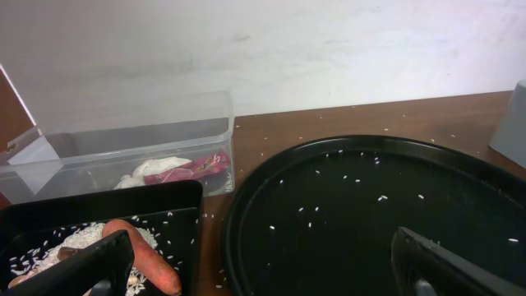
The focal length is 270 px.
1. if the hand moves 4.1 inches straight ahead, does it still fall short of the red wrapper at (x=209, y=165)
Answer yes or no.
Yes
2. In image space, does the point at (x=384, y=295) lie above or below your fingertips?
The point at (x=384, y=295) appears below the fingertips in the camera image.
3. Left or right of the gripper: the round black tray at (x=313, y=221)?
Right.
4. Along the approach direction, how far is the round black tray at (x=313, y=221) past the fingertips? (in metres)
Approximately 0.18 metres.
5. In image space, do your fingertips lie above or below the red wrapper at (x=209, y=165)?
The fingertips appear below the red wrapper at (x=209, y=165) in the camera image.
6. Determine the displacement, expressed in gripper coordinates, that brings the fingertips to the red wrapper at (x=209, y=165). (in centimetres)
In the end effector's frame, the offset from the fingertips to the red wrapper at (x=209, y=165) is 7 centimetres to the left, 10 centimetres down and 23 centimetres forward.
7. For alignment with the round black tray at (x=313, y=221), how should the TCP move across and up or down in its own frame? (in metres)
Go 0.06 metres to the right and 0.15 metres down.
